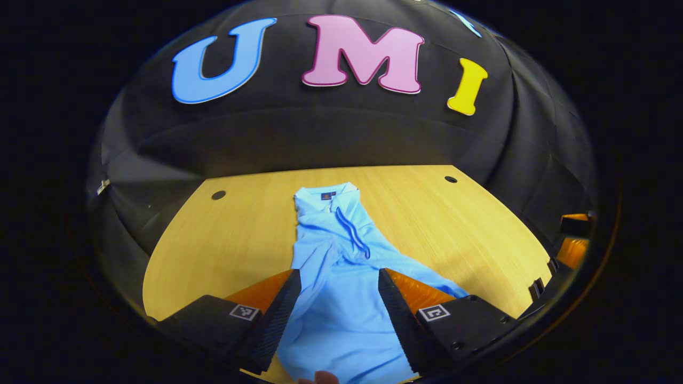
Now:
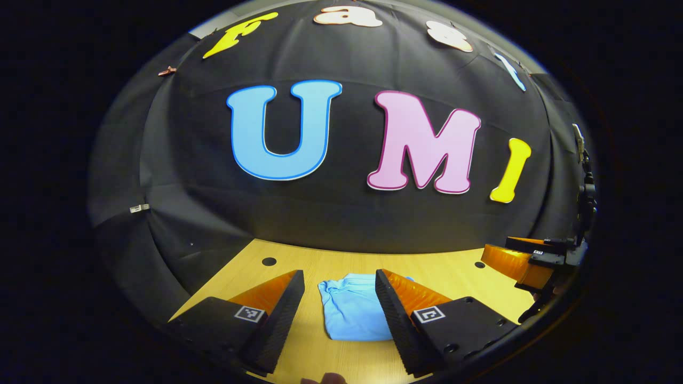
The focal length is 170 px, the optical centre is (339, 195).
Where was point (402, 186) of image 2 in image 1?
[342, 82]
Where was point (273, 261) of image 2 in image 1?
[222, 194]
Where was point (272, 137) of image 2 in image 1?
[208, 68]
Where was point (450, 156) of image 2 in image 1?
[392, 59]
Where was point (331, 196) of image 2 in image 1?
[267, 104]
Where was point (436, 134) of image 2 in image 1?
[374, 42]
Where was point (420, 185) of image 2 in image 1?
[362, 82]
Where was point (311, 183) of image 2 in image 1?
[246, 95]
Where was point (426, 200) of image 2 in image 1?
[373, 100]
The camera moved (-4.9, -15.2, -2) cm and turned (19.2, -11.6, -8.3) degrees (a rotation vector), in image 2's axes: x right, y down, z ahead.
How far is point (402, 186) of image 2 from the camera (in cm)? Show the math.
Match in image 1: (342, 82)
Lens distortion: too large to triangulate
Depth by eye ≈ 44.4 cm
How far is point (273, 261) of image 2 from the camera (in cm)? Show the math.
Match in image 1: (222, 194)
Lens distortion: too large to triangulate
Depth by eye ≈ 53.3 cm
